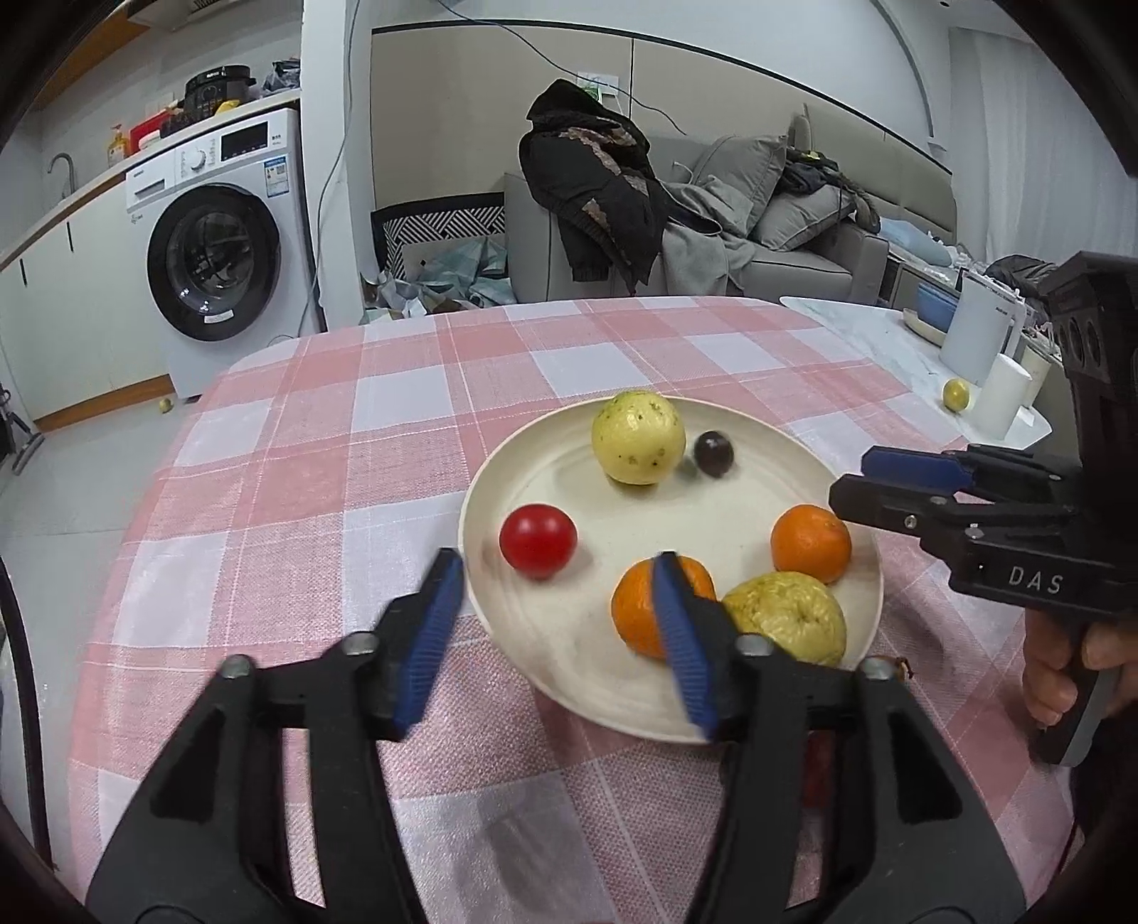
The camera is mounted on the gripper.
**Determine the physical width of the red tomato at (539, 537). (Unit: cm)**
Approximately 3.1 centimetres

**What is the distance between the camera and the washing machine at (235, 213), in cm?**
Approximately 81.9 centimetres

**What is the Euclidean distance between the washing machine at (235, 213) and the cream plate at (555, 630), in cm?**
Approximately 129.7 centimetres

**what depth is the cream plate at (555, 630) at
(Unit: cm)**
Approximately 16.4 centimetres

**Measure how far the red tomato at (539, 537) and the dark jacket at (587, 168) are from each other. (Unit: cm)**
Approximately 98.4 centimetres

